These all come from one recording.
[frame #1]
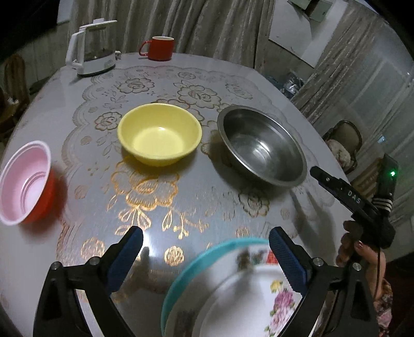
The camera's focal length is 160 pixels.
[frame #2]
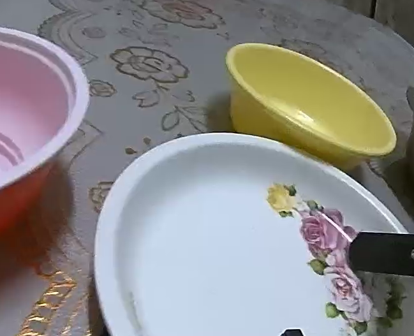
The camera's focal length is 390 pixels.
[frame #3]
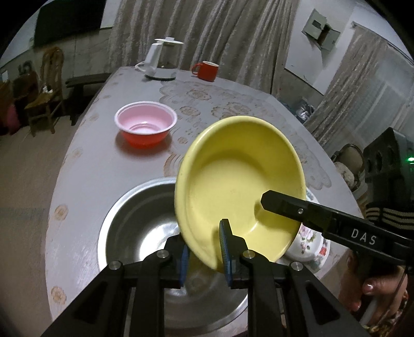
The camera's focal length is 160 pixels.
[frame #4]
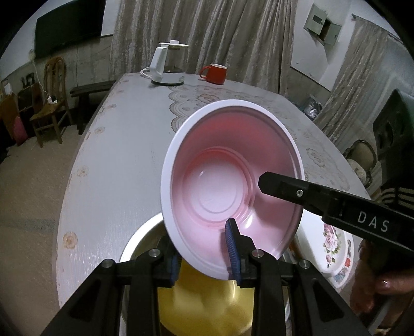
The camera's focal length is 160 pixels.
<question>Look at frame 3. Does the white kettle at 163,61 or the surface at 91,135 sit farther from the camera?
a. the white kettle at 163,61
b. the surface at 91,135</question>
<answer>a. the white kettle at 163,61</answer>
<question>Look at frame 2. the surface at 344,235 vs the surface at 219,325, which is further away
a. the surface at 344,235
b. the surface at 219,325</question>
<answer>a. the surface at 344,235</answer>
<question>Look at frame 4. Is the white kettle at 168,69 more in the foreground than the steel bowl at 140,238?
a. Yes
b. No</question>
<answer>b. No</answer>
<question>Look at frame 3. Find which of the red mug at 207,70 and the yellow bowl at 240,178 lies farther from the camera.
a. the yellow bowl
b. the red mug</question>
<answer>b. the red mug</answer>
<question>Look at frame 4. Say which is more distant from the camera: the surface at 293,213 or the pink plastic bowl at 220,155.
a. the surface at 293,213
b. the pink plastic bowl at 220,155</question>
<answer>b. the pink plastic bowl at 220,155</answer>
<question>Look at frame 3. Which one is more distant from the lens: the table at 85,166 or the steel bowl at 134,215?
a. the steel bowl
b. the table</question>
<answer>b. the table</answer>
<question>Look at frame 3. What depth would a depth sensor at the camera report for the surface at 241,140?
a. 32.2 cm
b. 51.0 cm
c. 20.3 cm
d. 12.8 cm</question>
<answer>d. 12.8 cm</answer>
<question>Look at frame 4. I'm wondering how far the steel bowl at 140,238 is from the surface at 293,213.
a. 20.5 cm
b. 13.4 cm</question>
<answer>b. 13.4 cm</answer>
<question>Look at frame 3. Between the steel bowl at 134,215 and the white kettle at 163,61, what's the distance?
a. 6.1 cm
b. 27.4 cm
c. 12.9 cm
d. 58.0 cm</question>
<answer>d. 58.0 cm</answer>
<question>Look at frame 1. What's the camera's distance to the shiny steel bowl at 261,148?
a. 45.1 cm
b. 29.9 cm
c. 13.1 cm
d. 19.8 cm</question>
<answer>b. 29.9 cm</answer>
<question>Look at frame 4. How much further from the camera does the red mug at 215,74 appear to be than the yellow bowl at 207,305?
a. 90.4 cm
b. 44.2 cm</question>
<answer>b. 44.2 cm</answer>
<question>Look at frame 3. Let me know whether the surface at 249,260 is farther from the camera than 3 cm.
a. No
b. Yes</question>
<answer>b. Yes</answer>
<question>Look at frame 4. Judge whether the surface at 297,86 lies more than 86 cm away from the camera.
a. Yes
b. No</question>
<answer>a. Yes</answer>
